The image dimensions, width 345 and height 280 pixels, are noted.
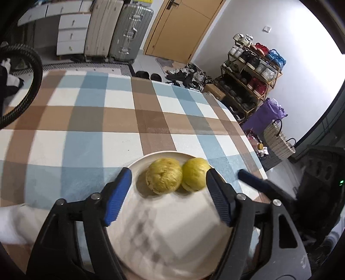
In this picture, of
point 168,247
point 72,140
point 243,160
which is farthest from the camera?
point 243,160

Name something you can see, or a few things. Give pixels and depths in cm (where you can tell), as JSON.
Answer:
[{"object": "wrinkled fruit", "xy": [164, 179], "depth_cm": 14.8}, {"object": "white plate", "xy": [164, 233], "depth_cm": 13.9}, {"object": "checked tablecloth", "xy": [97, 121], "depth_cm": 21.2}, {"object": "white rolled cloth", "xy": [13, 226]}, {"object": "black hose", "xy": [37, 73]}, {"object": "smoother fruit", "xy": [195, 174], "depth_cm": 16.7}]

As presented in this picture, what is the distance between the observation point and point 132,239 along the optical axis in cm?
11.8

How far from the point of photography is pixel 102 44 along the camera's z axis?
106.7 cm

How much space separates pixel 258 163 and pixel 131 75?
134.5 centimetres

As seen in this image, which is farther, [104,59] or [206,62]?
[206,62]

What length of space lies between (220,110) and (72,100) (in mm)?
447

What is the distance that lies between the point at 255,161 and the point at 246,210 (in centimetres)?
35.0

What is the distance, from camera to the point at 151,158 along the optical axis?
18.3 centimetres

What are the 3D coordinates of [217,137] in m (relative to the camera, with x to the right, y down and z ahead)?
(0.129, 0.005, 0.329)

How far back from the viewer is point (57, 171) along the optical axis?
12.9 centimetres

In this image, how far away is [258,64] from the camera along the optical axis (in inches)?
41.94

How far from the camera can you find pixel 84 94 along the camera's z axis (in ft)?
0.773

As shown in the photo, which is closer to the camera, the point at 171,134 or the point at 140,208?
the point at 140,208

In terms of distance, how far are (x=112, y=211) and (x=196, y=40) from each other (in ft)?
8.541

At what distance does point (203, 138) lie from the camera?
30.1 centimetres

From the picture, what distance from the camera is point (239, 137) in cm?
38.1

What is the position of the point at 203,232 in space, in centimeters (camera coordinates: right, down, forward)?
(5.3, 14.7, 15.6)
